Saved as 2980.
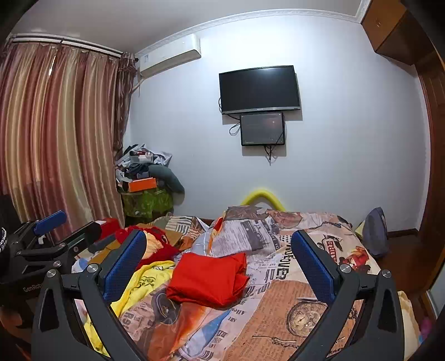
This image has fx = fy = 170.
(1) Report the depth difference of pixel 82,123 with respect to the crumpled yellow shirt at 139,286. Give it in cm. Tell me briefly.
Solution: 85cm more distance.
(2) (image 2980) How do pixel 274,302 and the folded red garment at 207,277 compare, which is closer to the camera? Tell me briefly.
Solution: Looks like pixel 274,302.
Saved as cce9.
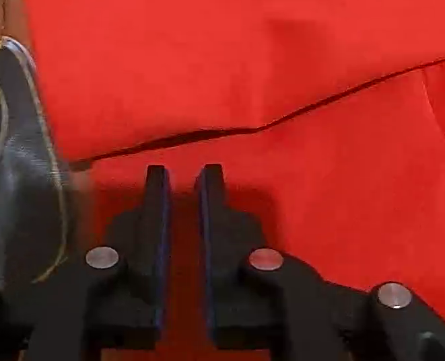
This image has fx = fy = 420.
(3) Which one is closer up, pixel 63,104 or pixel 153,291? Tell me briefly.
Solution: Pixel 153,291, by the look of it.
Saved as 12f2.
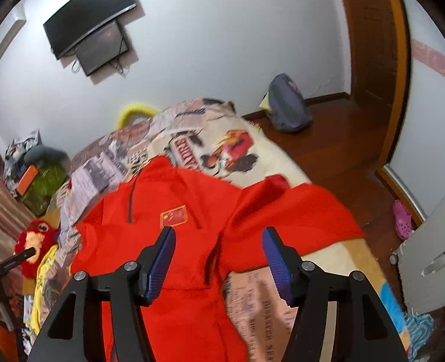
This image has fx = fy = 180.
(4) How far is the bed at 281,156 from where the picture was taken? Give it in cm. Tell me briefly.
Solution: The camera is 48cm from the bed at 281,156.
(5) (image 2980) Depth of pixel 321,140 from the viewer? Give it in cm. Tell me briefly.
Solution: Roughly 127cm.
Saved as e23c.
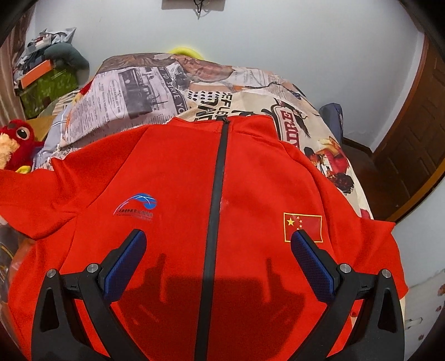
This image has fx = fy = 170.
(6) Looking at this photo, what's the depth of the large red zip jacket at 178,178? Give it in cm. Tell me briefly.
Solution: Estimated at 21cm.
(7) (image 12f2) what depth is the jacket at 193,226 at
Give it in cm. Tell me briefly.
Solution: Its depth is about 33cm.
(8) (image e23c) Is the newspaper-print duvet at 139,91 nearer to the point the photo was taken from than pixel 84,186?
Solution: Nope
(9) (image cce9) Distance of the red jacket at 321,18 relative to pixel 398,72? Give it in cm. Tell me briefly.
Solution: That's roughly 4cm.
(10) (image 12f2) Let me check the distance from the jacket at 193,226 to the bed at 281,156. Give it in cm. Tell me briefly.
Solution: Approximately 31cm.
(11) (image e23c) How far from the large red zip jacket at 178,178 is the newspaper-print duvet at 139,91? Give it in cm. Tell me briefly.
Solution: 27cm or so.
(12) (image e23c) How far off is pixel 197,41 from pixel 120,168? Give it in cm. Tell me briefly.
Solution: Around 111cm.
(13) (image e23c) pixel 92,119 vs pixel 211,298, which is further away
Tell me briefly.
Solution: Pixel 92,119.
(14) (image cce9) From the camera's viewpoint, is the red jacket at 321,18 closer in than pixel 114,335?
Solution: Nope
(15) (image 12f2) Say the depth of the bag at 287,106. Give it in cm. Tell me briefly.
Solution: Depth: 121cm.
